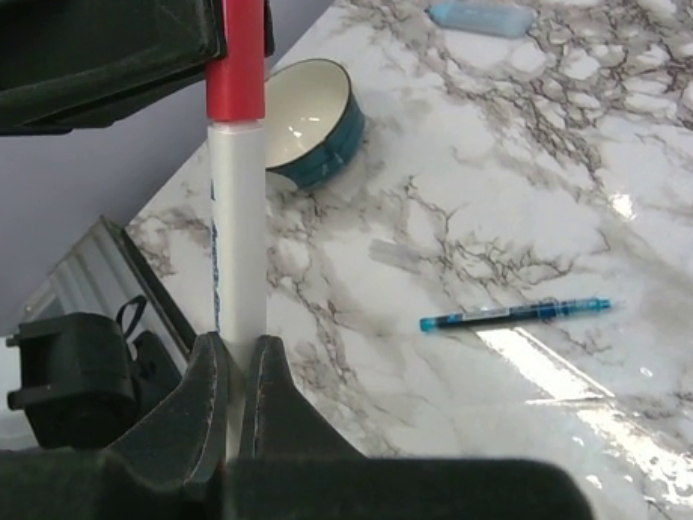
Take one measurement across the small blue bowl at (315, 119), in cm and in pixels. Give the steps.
Real size: about 11.2 cm
Edge pixels: (315, 59), (315, 187)
Apparent size = 187 - 59 = 128 px
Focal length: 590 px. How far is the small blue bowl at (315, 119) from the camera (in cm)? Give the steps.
Distance = focal length * real size / apparent size = 590 * 11.2 / 128 = 51.6 cm
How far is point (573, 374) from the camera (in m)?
0.35
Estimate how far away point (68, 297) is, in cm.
65.5
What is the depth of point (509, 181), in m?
0.43
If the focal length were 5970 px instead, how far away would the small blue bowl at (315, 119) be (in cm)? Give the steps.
Distance = focal length * real size / apparent size = 5970 * 11.2 / 128 = 522.4 cm
